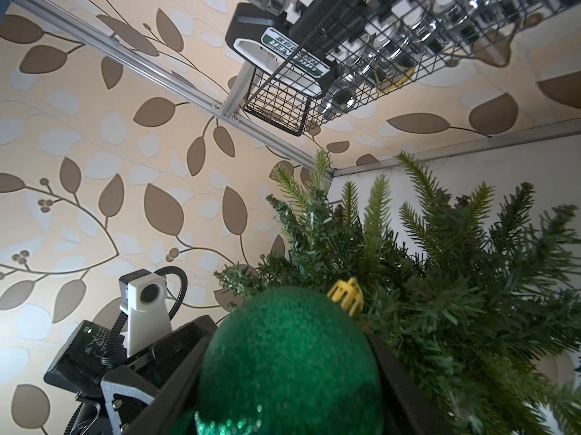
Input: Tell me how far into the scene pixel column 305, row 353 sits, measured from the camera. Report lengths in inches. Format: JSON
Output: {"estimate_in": 2.9}
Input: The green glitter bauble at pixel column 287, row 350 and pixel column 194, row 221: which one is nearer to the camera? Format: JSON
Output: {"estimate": "green glitter bauble at pixel column 287, row 350"}
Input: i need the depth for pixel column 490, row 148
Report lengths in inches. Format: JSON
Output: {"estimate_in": 17.7}
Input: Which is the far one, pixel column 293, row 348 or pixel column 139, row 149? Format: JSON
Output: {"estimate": "pixel column 139, row 149"}
